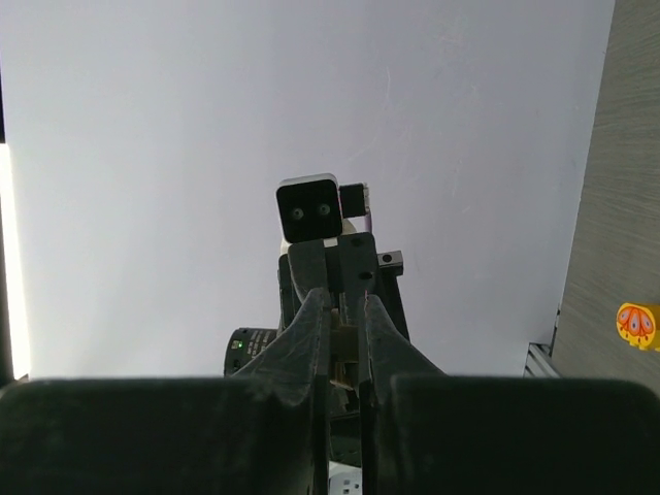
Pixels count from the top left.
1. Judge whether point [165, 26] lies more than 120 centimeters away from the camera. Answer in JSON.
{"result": false}
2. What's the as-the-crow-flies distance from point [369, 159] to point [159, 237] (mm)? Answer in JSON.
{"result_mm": 379}
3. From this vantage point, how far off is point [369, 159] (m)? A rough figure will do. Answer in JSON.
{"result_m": 0.73}
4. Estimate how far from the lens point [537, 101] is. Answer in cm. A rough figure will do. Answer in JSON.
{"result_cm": 69}
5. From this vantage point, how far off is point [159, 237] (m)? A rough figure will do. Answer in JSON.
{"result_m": 0.77}
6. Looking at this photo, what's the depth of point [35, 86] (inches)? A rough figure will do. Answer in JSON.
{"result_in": 29}
